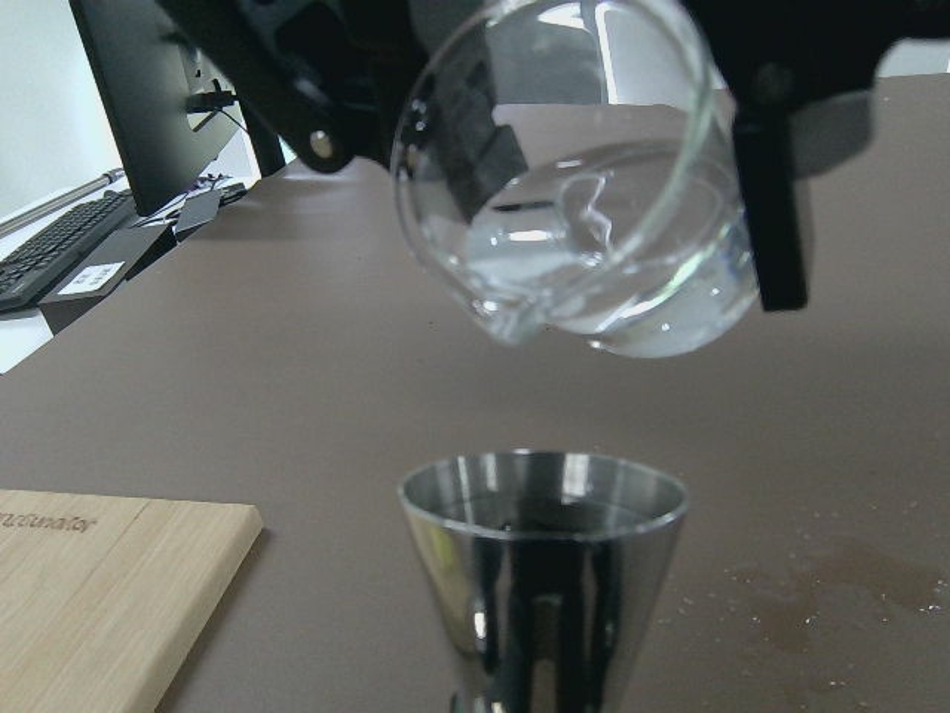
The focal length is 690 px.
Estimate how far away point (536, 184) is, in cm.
11.5
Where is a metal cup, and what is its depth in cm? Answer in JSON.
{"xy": [545, 548], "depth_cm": 9.5}
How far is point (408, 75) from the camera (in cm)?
11.6
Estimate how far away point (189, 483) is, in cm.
41.5
